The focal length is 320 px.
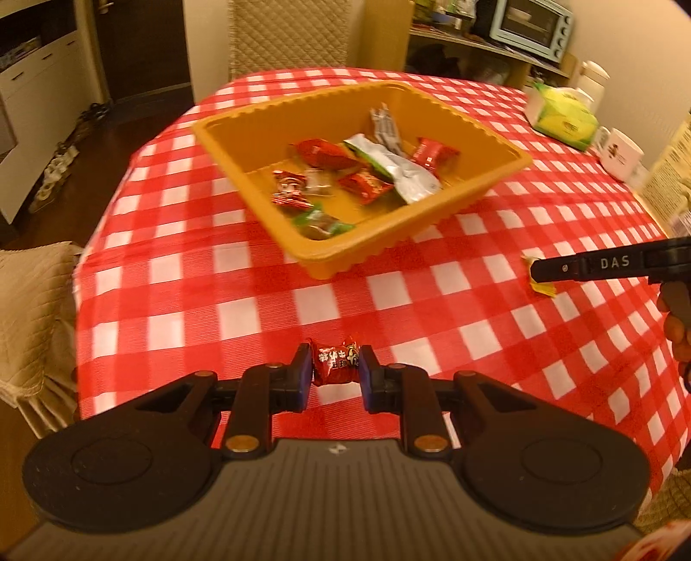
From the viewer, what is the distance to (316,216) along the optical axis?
0.257 metres

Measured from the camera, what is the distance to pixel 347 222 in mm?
280

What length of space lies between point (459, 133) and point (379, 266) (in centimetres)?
19.9

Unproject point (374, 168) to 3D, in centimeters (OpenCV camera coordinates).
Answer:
(3.5, -10.3, 30.4)

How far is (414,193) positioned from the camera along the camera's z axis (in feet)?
0.945

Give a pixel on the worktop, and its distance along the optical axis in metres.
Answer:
[258,311], 0.221 metres

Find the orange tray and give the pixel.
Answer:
[242,172]

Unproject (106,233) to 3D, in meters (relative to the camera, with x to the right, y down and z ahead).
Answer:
(-0.226, -0.039, 0.255)

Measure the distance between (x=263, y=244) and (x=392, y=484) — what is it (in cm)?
22.6

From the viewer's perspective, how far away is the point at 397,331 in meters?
0.222

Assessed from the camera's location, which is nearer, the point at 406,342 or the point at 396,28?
the point at 406,342

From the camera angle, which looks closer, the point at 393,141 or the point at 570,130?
the point at 393,141

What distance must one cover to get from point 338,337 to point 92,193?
1886mm

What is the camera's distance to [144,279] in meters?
0.227

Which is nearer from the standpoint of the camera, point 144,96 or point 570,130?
point 570,130

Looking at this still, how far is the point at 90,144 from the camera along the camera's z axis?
5.651 feet

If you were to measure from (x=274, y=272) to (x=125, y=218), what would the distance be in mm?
175

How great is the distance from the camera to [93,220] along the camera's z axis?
50.05 inches

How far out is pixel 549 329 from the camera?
23.0 cm

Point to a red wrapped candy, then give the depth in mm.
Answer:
(336, 360), 143 mm
